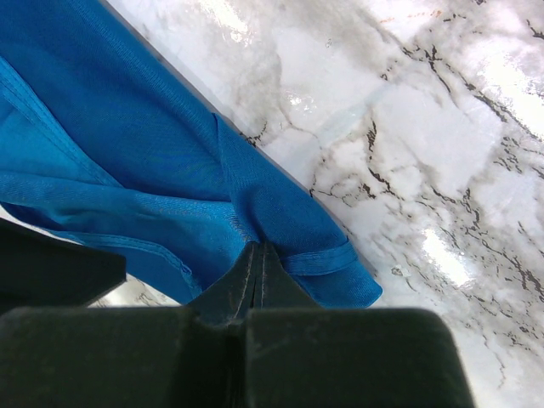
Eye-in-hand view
Out of the spot at (82, 14) and the spot at (32, 265), which is closer in? Tell me briefly. -> The spot at (32, 265), I think.
Tell me the distance between the camera and the spot at (52, 269). Tell me briefly. -> The spot at (52, 269) sits about 11.4 centimetres away.
Tell me how far into the scene the spot at (278, 248) sits, measured from the camera. Tell me briefly. -> About 14.1 centimetres.
closer one? the spot at (123, 270) / the spot at (524, 125)
Tell me briefly. -> The spot at (524, 125) is nearer the lens.
For this image, determine the depth of the spot at (88, 28). Tell me briefly. -> That's 13.3 centimetres.
what is distance between the spot at (32, 265) and the spot at (52, 269)
Tell me briefly. -> Around 0.6 centimetres, point to point.
